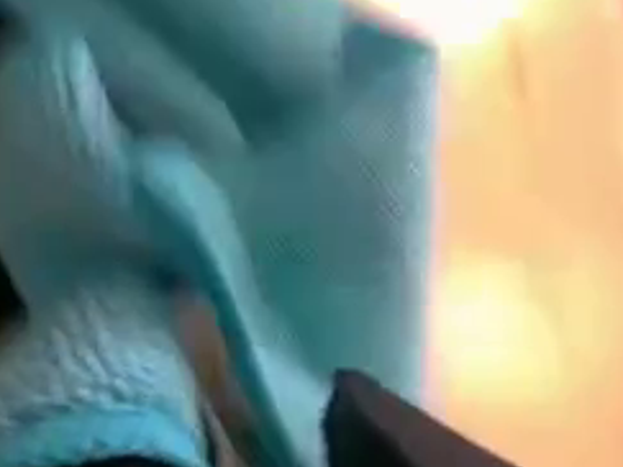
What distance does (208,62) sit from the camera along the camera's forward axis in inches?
6.24

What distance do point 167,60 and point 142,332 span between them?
72 millimetres

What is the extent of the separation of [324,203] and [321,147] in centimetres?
1.2

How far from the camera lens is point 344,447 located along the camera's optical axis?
96mm

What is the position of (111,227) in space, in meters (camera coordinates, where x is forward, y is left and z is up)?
(0.120, 0.030, 0.001)

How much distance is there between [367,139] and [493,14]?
0.519 ft

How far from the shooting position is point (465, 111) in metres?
0.272

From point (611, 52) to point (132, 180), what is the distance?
0.255m

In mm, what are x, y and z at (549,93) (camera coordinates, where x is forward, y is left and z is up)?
(300, -80, 47)

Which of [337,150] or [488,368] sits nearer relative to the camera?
[337,150]

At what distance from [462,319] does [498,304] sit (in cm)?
1.7

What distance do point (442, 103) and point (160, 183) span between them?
0.163m

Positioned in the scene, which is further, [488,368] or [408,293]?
[488,368]

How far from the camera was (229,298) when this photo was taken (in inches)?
4.65

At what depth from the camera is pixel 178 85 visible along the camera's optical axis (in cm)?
15.6

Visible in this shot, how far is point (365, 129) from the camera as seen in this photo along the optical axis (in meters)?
0.154

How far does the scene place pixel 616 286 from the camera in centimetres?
29.9

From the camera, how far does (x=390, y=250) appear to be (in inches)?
5.69

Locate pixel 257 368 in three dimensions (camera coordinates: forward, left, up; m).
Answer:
(0.115, 0.008, -0.019)

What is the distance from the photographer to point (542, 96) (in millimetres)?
297
